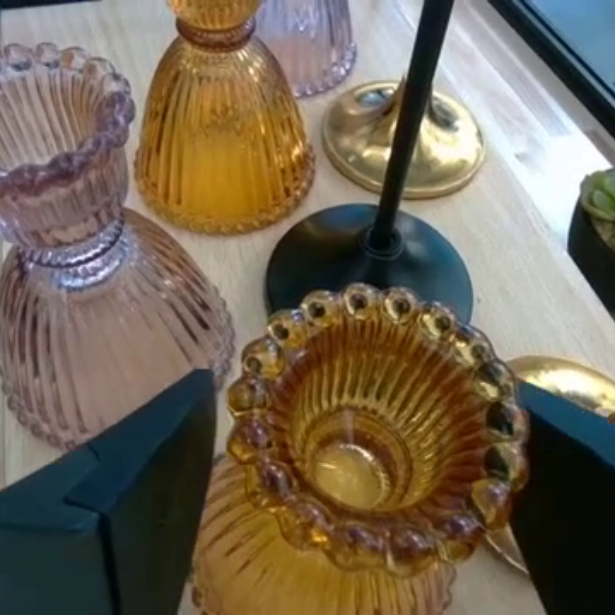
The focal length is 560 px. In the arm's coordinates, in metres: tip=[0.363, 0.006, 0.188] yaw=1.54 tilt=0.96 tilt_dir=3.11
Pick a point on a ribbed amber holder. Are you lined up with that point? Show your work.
Ribbed amber holder: pixel (369, 475)
Going straight down, the gripper lands at: (358, 397)
Offset right in the image ≈ 0.000 m
Offset up in the image ≈ -0.019 m
Image right, in the arm's axes = (cos(yaw), sin(yaw)) = (cos(1.54), sin(1.54)) = (0.031, 1.000)
Image up, in the arm's axes = (-sin(yaw), cos(yaw)) = (-1.000, 0.031)
Move = offset right × image right + offset up × image up = 0.000 × (0.031, 1.000) + (-0.019) × (-1.000, 0.031) = (0.019, -0.001) m
Target = tip + move = (0.363, 0.006) + (0.019, -0.001) = (0.382, 0.005) m
Distance to move = √(0.019² + (-0.001)²) = 0.019 m
Lined up (within 0.02 m)? 0.019 < 0.02, so yes
